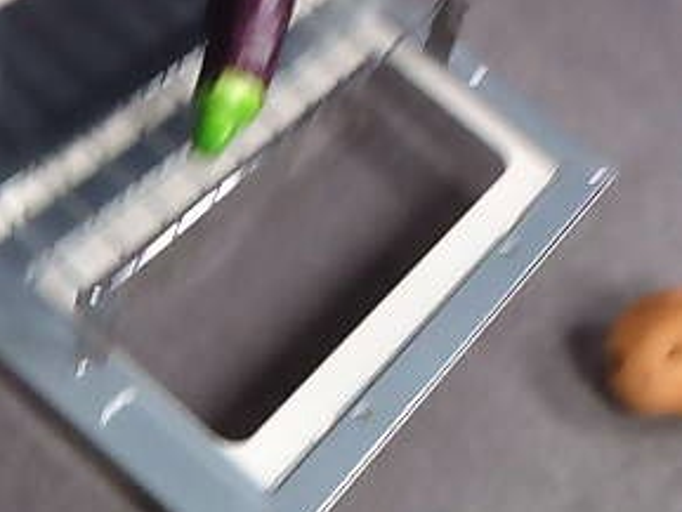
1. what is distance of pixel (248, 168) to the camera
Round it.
19 inches
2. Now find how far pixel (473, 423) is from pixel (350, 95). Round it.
7 inches
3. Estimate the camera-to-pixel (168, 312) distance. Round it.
18 inches
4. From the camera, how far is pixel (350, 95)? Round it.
23 inches
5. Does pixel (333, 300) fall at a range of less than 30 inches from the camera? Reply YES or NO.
YES
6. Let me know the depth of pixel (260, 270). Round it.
20 inches
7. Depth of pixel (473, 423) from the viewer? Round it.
20 inches
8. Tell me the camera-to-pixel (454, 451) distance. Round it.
19 inches
